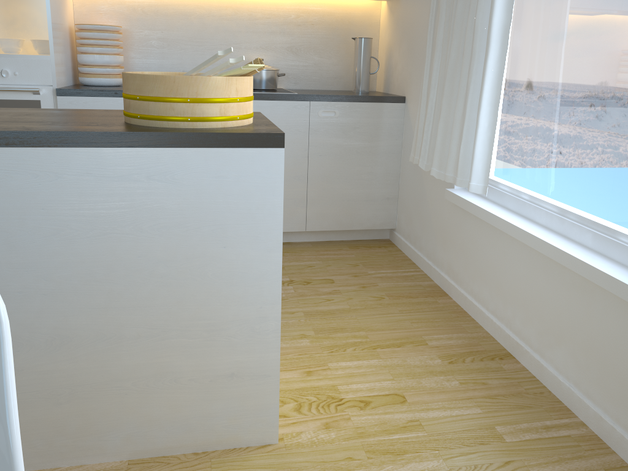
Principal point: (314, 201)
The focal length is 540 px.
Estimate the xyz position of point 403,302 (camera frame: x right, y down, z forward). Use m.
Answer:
(0.44, 0.50, 2.69)

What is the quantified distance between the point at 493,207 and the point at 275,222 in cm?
126

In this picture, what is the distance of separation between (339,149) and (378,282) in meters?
0.88

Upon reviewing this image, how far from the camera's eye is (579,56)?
1.95 m

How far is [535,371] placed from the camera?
6.80ft

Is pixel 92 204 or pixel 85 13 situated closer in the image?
pixel 92 204

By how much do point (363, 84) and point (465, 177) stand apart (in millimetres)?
1428

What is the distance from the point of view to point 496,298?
7.71 feet

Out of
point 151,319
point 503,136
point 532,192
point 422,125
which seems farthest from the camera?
point 422,125

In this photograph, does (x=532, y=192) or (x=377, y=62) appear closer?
(x=532, y=192)

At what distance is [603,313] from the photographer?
173cm

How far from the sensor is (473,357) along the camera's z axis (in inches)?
86.4

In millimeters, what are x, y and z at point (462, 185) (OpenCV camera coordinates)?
(657, -70, 2409)

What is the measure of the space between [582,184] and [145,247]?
151 centimetres

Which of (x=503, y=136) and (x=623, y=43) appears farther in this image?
(x=503, y=136)

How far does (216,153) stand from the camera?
1.40 meters

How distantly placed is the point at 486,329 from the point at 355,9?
2.35 m

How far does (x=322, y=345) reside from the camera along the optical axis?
224cm

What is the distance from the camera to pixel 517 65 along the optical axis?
2325 millimetres

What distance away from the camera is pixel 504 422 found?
5.88ft

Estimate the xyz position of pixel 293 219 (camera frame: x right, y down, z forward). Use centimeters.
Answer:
(-13, 12, 339)

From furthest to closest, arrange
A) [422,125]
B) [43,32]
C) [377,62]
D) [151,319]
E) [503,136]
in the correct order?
1. [377,62]
2. [43,32]
3. [422,125]
4. [503,136]
5. [151,319]

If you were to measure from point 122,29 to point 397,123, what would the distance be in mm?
1847
